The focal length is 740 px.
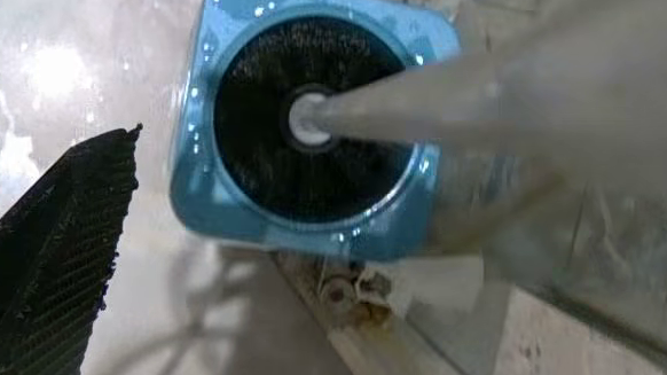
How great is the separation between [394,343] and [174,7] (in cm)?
23.1

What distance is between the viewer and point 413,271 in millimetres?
314

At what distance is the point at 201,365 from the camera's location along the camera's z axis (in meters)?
0.46

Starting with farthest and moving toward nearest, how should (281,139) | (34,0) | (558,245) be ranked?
(34,0) → (281,139) → (558,245)

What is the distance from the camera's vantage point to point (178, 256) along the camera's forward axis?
1.471 ft

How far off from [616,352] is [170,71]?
0.32 meters

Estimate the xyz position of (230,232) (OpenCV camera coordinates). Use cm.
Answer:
(-3.9, 1.7, 28.1)

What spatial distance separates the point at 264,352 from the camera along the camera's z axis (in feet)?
1.54

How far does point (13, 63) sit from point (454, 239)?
0.27 meters

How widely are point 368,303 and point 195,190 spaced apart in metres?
0.16

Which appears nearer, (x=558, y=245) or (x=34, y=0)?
(x=558, y=245)

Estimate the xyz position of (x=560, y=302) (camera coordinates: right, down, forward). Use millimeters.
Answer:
(70, 35, 225)

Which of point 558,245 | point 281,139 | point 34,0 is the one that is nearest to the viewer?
point 558,245

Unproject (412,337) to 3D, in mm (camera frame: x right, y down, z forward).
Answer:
(36, 70, 342)

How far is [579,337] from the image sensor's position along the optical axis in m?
0.21

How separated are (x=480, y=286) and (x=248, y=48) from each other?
0.12m

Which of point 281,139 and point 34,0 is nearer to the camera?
point 281,139

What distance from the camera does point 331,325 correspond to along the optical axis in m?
0.43

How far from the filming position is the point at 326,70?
28.6 centimetres

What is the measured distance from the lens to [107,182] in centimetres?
11.0

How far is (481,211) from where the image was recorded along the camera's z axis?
281mm

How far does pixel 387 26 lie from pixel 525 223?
0.297 feet
